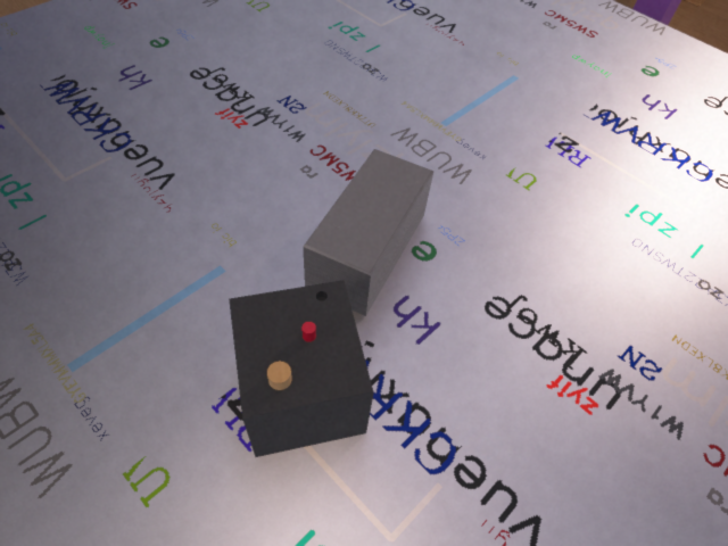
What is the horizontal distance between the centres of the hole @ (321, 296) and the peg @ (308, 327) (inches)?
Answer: About 1.0 inches.
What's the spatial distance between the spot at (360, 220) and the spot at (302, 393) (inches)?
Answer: About 4.8 inches.
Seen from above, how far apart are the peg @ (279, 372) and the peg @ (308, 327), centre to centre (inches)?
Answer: About 1.1 inches.
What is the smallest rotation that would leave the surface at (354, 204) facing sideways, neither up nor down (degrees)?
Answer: About 90 degrees.
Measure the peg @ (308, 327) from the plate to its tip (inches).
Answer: About 0.3 inches.
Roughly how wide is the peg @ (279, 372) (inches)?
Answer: About 0.4 inches.
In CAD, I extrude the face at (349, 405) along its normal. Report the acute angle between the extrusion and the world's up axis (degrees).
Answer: About 90 degrees.
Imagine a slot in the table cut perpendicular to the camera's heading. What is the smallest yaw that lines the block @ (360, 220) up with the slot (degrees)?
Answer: About 64 degrees.
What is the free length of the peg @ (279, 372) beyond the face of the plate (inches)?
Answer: About 0.3 inches.
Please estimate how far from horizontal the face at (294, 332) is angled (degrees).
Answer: About 0 degrees.
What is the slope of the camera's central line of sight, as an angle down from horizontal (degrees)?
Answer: About 54 degrees.
